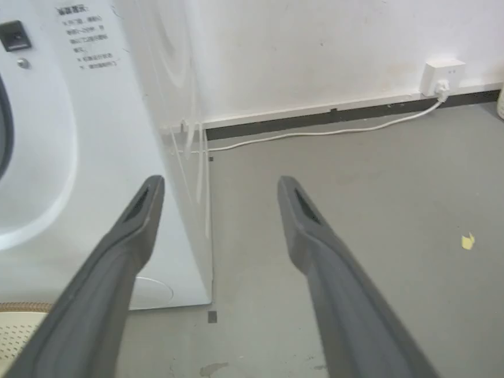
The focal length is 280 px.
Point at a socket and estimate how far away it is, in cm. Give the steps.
Location: (444, 68)
Edges: (422, 77), (462, 77)
Size in pixels = 462 - 422 = 40 px
Actual size: about 10.7 cm
Distance from the camera = focal length * actual size / size in pixels = 280 * 10.7 / 40 = 74.9 cm
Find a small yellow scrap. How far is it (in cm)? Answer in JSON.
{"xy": [467, 240], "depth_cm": 53.3}
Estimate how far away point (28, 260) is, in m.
0.388
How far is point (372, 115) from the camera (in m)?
0.850
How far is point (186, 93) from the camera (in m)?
0.508
